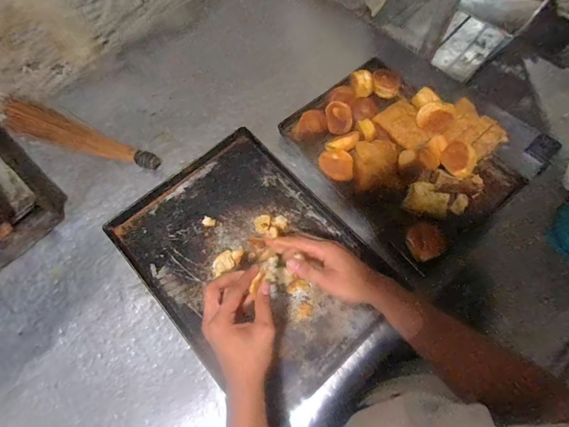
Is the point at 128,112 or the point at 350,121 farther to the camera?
the point at 128,112

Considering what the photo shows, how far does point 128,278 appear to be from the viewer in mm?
636

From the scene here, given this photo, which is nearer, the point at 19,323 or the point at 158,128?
the point at 19,323

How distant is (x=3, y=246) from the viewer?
2.027ft

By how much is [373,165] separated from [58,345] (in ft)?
2.142

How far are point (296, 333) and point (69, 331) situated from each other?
0.406m

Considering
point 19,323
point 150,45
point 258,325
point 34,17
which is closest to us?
point 258,325

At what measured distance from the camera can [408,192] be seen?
2.062 ft

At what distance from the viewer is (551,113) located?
1.732 meters

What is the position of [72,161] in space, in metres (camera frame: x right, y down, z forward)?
(-0.437, -0.108, 0.706)

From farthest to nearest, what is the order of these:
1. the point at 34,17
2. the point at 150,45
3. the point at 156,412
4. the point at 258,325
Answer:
the point at 150,45
the point at 34,17
the point at 156,412
the point at 258,325

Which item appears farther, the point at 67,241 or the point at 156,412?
the point at 67,241

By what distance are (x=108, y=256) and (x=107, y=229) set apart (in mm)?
54

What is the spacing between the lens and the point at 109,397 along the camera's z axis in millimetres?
563

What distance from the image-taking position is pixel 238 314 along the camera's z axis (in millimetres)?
411

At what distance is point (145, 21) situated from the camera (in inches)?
34.13

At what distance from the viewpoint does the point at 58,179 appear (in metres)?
0.691

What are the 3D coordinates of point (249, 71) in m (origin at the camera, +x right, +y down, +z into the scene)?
(-0.081, -0.332, 0.797)

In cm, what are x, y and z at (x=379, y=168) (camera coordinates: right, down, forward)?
(17.8, -8.3, 62.6)

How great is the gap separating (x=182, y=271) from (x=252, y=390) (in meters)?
0.302

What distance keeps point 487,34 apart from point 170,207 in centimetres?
93.6

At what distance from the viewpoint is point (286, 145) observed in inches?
27.61

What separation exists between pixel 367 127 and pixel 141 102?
49.0cm
